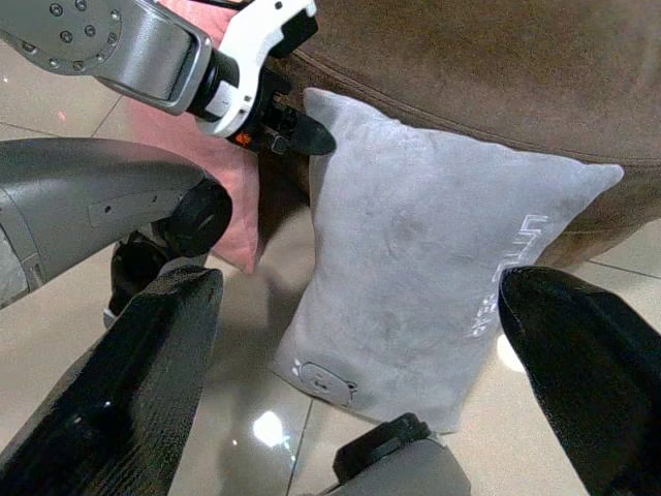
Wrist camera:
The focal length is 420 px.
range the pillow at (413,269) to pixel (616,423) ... 12.5 in
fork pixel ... not found
